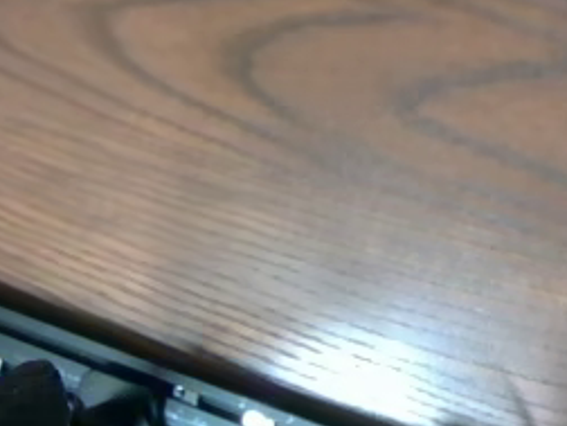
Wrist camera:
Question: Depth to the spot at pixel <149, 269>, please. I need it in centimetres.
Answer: 42.1 centimetres

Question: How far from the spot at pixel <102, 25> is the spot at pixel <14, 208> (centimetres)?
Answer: 11.7 centimetres

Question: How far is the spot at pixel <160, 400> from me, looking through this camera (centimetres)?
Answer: 39.2 centimetres

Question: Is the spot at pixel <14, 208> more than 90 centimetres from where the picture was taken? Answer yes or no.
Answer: no

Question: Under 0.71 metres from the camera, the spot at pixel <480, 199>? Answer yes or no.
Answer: yes

